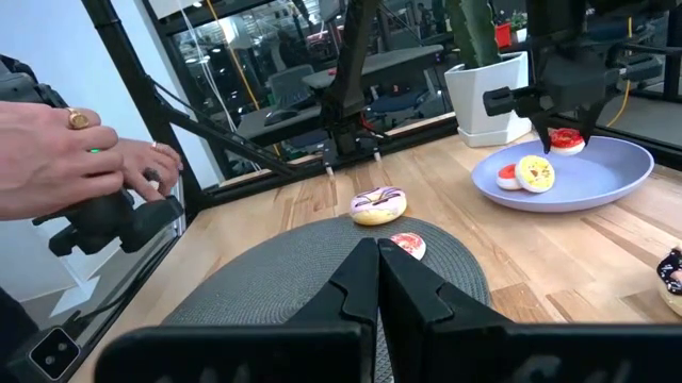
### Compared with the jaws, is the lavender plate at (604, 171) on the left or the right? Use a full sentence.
Horizontally, the lavender plate is offset from the gripper to the right.

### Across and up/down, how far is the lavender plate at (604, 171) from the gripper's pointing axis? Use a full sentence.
The sideways and vertical offset from the gripper's axis to the lavender plate at (604, 171) is 30.7 cm right and 6.9 cm down.

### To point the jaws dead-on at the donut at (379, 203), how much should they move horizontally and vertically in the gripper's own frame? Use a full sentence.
The sideways and vertical offset from the gripper's axis to the donut at (379, 203) is 3.3 cm right and 12.4 cm down.

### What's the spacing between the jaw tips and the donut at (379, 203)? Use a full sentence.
The gap from the gripper tips to the donut at (379, 203) is around 36.6 cm.

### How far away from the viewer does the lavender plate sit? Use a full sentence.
The scene depth at the lavender plate is 42.5 cm.

